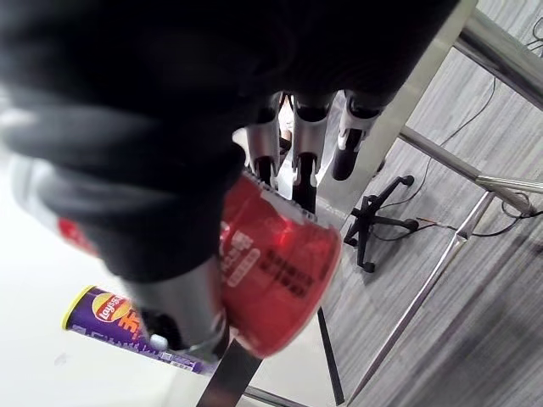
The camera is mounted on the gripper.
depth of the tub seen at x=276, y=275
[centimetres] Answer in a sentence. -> Along the camera's viewing axis, the tub seen at x=276, y=275 is 9.2 cm out.
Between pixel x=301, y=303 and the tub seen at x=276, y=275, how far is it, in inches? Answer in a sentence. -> Pixel x=301, y=303 lies at a distance from the tub seen at x=276, y=275 of about 0.5 in.
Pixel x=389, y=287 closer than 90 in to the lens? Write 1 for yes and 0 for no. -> 1
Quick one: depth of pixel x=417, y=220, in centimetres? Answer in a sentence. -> Pixel x=417, y=220 is at a depth of 119.1 cm.
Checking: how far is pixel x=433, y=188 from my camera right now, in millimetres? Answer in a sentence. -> The camera is separated from pixel x=433, y=188 by 1171 mm.
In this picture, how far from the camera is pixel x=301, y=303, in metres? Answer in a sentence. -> From the lens, pixel x=301, y=303 is about 0.091 m away.
